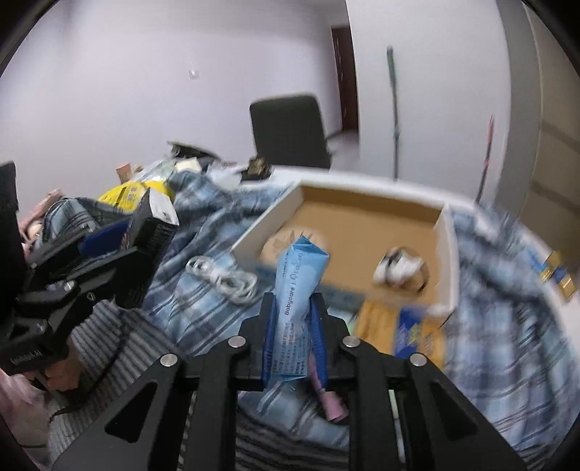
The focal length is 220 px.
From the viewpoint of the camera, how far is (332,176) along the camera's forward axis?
0.487 m

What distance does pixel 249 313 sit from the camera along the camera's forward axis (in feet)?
0.741

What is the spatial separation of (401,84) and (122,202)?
1384 millimetres

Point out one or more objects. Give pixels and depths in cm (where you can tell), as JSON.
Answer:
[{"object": "black band", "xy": [399, 268]}, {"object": "white cable", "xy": [225, 279]}, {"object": "gold-blue box", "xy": [406, 326], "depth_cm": 16.1}, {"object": "round beige disc", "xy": [279, 243], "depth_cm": 28.3}, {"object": "plaid cloth", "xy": [508, 326]}, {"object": "pink stick", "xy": [326, 395], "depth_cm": 13.3}]

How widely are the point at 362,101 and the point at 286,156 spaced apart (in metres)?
0.607

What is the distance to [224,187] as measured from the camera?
45.5 centimetres

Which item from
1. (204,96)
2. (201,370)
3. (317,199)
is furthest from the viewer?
(204,96)

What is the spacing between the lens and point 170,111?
1.341 metres

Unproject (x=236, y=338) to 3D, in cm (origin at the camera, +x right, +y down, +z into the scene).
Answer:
(-2.0, 3.7, 7.8)

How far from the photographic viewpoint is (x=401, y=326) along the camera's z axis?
6.36 inches

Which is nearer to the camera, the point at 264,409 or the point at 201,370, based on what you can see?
the point at 201,370

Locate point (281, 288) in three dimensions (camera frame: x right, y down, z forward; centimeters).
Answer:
(-0.4, 2.3, 11.1)

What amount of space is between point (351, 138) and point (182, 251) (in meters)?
3.918

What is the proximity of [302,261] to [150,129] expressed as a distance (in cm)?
178.4

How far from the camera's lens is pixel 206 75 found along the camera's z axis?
4.724 ft

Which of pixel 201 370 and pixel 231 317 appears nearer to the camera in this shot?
pixel 201 370

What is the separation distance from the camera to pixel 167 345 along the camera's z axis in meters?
0.173

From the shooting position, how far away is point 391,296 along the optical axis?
0.217 meters
